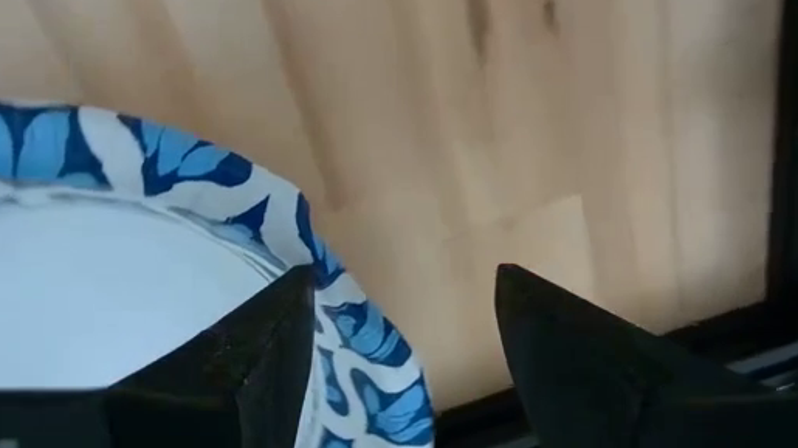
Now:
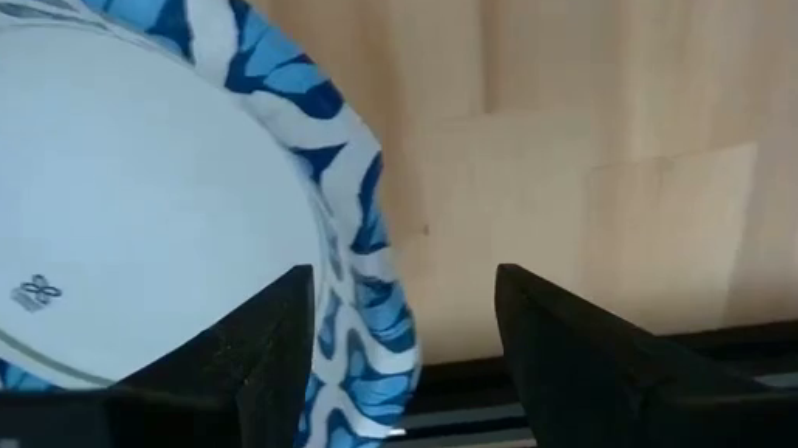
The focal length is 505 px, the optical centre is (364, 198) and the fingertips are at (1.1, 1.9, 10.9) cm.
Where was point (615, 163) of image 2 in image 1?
[464, 231]
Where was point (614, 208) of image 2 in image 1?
[474, 269]
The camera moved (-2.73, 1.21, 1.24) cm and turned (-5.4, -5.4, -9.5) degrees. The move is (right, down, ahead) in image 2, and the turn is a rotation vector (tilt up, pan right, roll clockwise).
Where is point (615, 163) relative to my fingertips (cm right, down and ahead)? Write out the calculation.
Match in image 1: (464, 231)
Lens distortion: small
Without the rotation = (464, 231) rotated by (5.4, 5.4, 9.5) degrees = (511, 204)
Shift in x = 511 - 615 = -104 px
Pixels from centre = 511 - 364 = 147 px
Depth = (focal length * move right - pixels from centre * move ahead) / shift = (505 * (-2.73) - 147 * 1.24) / (-104) = (-1378.65 - 182.28) / (-104) = -1560.93 / (-104) = 15.0 cm
Right of the camera = (x - centre x) * depth / focal length = (615 - 364) * 15.0 / 505 = 7.5 cm
Down from the camera = (y - centre y) * depth / focal length = (163 - 198) * 15.0 / 505 = -1.0 cm
Offset = (right, down, depth) - fingertips = (7.5, -1.0, 15.0) - (1.1, 1.9, 10.9) = (6.4, -2.9, 4.1) cm
Would the fingertips close on that exact spot? no
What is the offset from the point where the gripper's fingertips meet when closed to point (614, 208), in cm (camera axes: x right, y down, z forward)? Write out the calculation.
Match in image 1: (474, 269)
Lens distortion: small
Without the rotation = (474, 269) rotated by (5.4, 5.4, 9.5) degrees = (514, 244)
Shift in x = 514 - 614 = -100 px
Pixels from centre = 514 - 364 = 150 px
Depth = (focal length * move right - pixels from centre * move ahead) / shift = (505 * (-2.73) - 150 * 1.24) / (-100) = (-1378.65 - 186) / (-100) = -1564.65 / (-100) = 15.6 cm
Right of the camera = (x - centre x) * depth / focal length = (614 - 364) * 15.6 / 505 = 7.7 cm
Down from the camera = (y - centre y) * depth / focal length = (208 - 198) * 15.6 / 505 = 0.3 cm
Offset = (right, down, depth) - fingertips = (7.7, 0.3, 15.6) - (1.1, 1.9, 10.9) = (6.6, -1.6, 4.7) cm
Would the fingertips close on that exact spot? no
